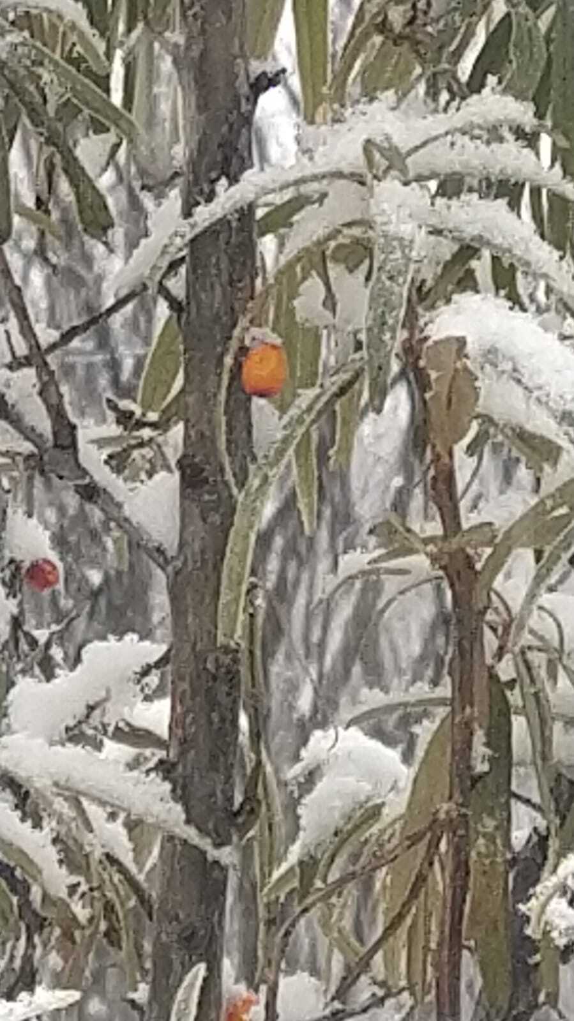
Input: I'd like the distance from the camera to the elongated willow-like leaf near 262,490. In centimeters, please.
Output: 42.4 centimeters
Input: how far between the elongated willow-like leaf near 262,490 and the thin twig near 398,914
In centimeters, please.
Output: 10.2 centimeters
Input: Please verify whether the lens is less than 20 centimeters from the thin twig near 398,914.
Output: no
